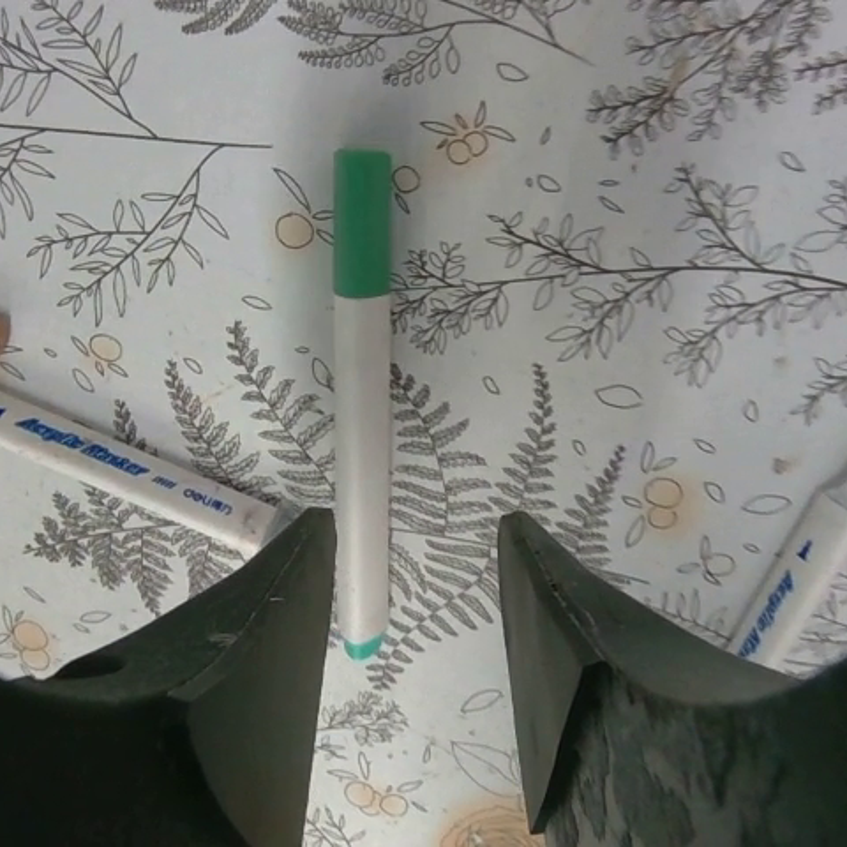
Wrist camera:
the white pen barrel near (x=364, y=316) depth value: 17.0 cm
measured depth of the green cap near (x=364, y=166): 15.8 cm
the green cap near (x=364, y=166) - width: 1.2 cm
the green cap near (x=364, y=166) longest visible dimension: 3.0 cm
